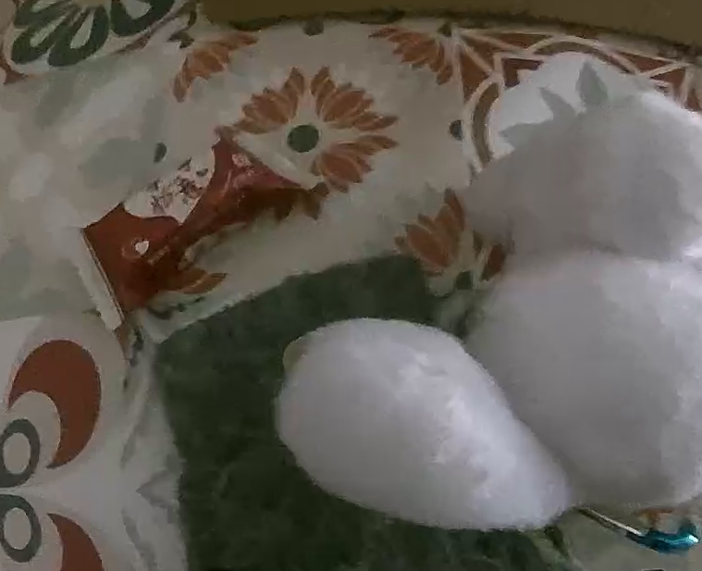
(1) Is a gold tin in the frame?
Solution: No
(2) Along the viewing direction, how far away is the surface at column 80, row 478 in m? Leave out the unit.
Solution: 0.135
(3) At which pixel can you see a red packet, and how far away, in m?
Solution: column 193, row 226, 0.140 m
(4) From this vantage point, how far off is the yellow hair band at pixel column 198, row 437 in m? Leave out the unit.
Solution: Can't see any yellow hair band
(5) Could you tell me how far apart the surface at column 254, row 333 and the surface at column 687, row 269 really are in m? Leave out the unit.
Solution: 0.089
